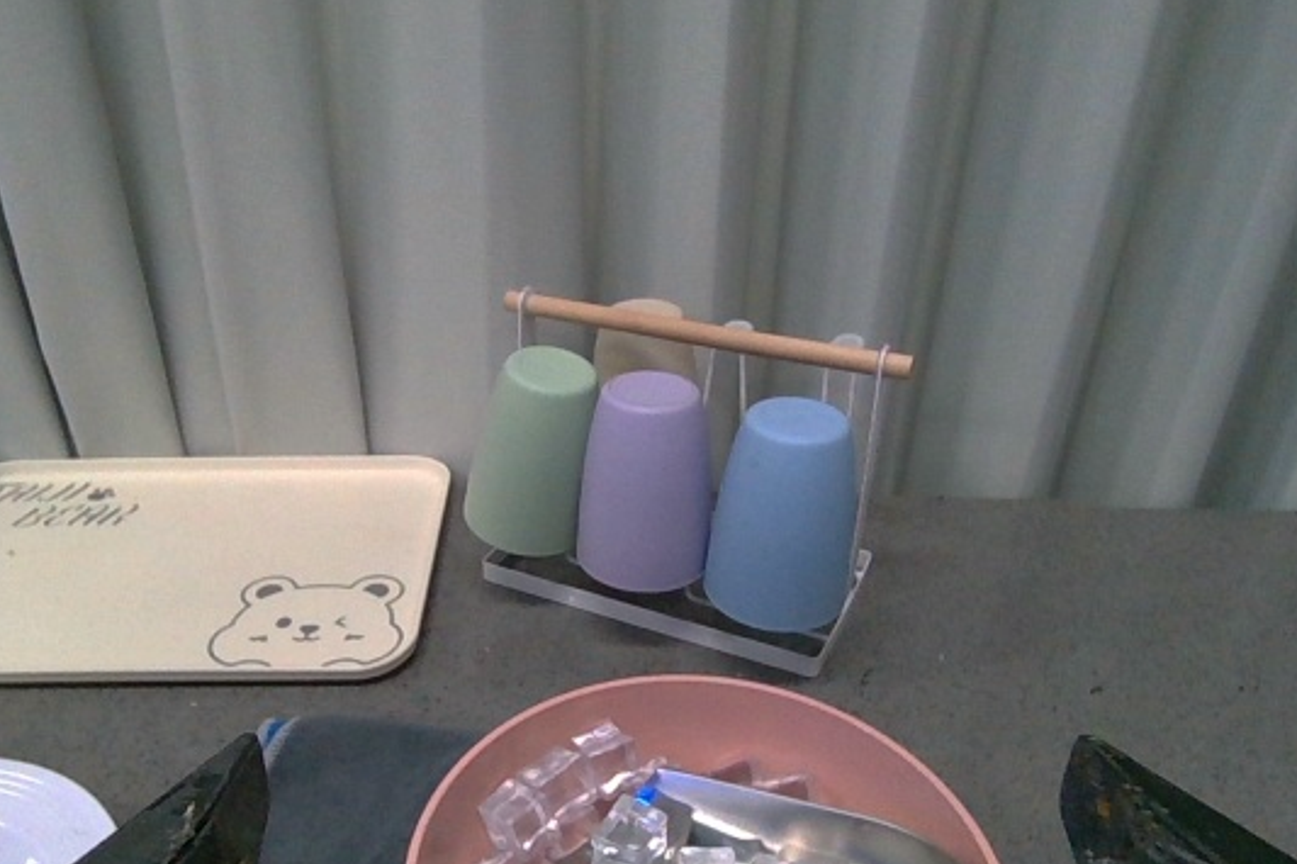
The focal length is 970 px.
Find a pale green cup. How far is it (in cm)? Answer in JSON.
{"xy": [524, 480], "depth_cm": 55.9}
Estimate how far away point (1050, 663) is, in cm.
57.4
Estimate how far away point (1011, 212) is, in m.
0.670
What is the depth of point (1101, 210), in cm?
63.7
